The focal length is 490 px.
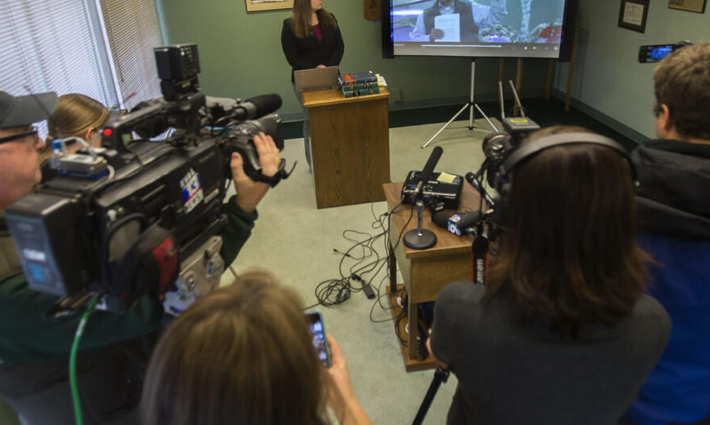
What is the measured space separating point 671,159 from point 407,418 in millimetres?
1513

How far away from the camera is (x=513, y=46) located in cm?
462

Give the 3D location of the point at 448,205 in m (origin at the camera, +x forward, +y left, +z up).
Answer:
(2.22, -0.42, 0.03)

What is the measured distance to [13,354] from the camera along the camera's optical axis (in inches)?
35.8

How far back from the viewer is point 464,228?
6.17ft

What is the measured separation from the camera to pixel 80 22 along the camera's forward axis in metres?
3.26

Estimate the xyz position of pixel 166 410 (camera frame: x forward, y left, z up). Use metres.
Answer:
(0.62, 0.23, -0.24)

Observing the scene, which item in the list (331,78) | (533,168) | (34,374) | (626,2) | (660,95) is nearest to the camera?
(533,168)

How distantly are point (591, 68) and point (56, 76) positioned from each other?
4.97 meters

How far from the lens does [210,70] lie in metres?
5.36

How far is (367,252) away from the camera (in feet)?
10.6

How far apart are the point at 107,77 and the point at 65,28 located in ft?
1.94

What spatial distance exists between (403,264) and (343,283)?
753 mm

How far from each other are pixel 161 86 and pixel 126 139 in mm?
140

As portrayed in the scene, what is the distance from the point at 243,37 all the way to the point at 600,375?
17.1ft

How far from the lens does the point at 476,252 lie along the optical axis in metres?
1.22

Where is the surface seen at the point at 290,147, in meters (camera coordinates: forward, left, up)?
(4.91, 0.65, 0.65)

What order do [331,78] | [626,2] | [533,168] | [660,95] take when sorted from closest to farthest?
[533,168]
[660,95]
[331,78]
[626,2]

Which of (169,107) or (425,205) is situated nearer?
(169,107)

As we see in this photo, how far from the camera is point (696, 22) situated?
3.82 metres

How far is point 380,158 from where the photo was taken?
369 cm

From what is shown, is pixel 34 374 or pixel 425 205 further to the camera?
pixel 425 205

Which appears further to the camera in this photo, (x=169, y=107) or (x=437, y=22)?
(x=437, y=22)
